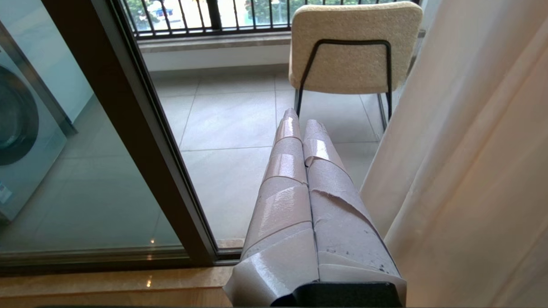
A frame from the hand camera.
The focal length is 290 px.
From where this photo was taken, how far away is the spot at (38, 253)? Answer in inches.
approximately 47.5 inches

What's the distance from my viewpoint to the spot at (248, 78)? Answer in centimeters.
approximately 226.6 centimeters

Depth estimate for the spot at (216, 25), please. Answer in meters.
approximately 2.168 meters

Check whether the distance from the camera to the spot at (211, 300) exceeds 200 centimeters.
no

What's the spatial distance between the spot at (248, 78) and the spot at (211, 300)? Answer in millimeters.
approximately 1615 millimeters

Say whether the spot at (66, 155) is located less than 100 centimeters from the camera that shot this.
yes

